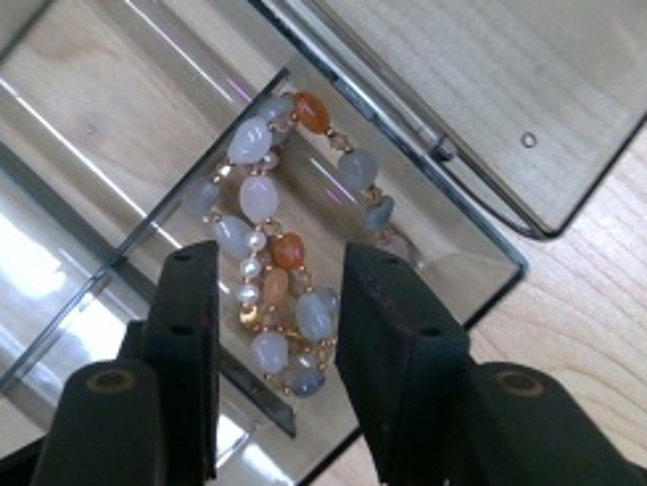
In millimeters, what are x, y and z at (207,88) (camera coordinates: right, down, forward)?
(-31, -41, 150)

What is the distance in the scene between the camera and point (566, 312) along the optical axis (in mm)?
170

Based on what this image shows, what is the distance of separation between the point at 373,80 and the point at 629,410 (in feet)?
0.389

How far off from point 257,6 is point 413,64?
4.3cm

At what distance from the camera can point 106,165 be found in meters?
0.149

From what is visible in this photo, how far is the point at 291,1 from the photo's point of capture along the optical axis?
0.150 metres

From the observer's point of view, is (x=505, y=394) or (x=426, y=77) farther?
(x=426, y=77)

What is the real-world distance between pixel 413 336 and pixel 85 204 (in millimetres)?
108

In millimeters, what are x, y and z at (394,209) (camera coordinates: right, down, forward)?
(19, -9, 162)

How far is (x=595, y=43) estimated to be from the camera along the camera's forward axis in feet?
0.534

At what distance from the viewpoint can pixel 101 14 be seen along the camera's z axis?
14.5cm

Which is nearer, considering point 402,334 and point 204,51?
point 402,334

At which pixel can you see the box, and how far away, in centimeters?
(3,220), 14.8 centimeters

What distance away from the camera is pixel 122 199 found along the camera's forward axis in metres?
0.151

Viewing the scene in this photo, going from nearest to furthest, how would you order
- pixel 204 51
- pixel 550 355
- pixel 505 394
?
pixel 505 394 < pixel 204 51 < pixel 550 355

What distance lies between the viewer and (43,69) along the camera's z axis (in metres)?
0.145

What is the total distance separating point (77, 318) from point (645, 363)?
161 millimetres

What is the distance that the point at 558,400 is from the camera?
0.073 metres

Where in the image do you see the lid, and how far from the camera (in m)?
(497, 75), 0.160 m
